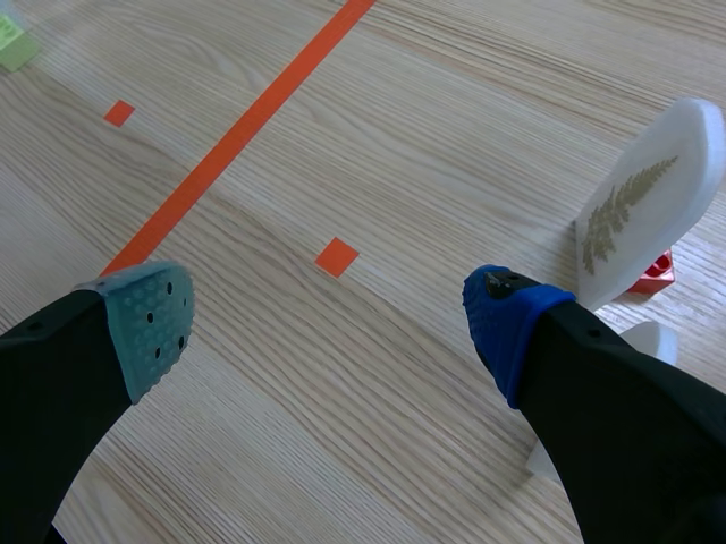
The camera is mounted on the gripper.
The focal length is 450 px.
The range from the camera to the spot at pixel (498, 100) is 28.6 cm.
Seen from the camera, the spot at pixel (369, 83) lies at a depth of 30.8 cm.
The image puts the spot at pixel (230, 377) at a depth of 24.9 cm.
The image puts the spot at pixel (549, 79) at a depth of 28.6 cm.
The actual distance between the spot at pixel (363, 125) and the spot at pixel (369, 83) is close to 3.6 cm.
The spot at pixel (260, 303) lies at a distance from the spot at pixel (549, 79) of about 23.2 cm.
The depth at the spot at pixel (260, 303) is 26.3 cm.
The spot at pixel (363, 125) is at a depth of 29.6 cm.
